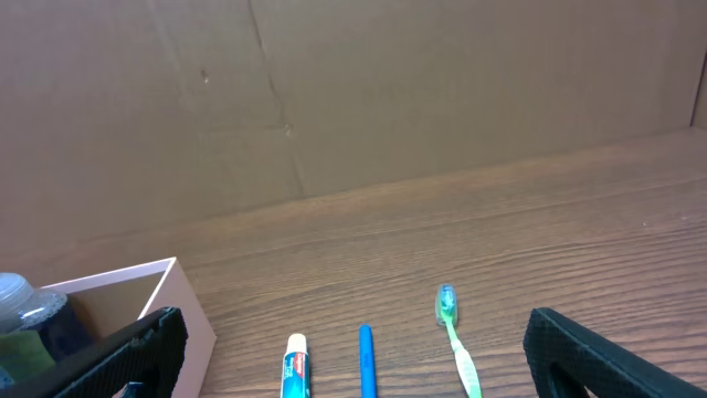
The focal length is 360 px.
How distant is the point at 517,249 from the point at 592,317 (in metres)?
0.111

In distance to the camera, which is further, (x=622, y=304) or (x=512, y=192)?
(x=512, y=192)

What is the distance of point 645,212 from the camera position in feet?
1.351

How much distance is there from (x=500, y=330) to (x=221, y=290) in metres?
0.321

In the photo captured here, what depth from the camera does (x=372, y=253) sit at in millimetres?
451

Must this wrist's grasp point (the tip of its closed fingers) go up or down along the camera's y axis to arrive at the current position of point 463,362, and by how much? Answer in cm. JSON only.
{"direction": "down", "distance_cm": 9.2}

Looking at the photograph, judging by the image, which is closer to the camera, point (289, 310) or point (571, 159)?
point (289, 310)

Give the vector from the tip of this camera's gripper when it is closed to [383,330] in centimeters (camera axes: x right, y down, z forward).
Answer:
(3.2, 8.9, 24.0)

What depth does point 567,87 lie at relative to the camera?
57.1 cm

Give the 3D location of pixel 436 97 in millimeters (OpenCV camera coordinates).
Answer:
(139, -160, 576)

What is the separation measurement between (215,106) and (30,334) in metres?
0.388

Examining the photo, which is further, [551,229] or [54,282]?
[54,282]

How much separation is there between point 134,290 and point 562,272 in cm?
41.3

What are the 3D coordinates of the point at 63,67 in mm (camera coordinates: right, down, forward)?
(-441, -199, 546)

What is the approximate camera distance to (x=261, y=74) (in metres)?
0.557

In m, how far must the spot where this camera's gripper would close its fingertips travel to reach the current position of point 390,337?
0.251

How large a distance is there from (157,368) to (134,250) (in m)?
0.603

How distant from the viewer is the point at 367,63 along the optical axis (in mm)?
553

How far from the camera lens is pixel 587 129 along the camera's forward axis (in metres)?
0.601

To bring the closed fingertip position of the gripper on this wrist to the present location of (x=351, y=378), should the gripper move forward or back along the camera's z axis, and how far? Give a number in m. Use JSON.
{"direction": "forward", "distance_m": 0.200}

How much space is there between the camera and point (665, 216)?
0.400 metres

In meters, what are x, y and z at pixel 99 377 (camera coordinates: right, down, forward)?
(-0.047, 0.034, 0.066)

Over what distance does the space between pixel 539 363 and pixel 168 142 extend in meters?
0.634

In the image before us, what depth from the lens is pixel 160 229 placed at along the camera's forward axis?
65.1cm

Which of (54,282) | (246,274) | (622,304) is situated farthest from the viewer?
(54,282)

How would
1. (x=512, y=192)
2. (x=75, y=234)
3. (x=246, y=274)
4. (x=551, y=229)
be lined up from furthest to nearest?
1. (x=75, y=234)
2. (x=512, y=192)
3. (x=246, y=274)
4. (x=551, y=229)

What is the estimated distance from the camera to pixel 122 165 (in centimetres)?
61.3
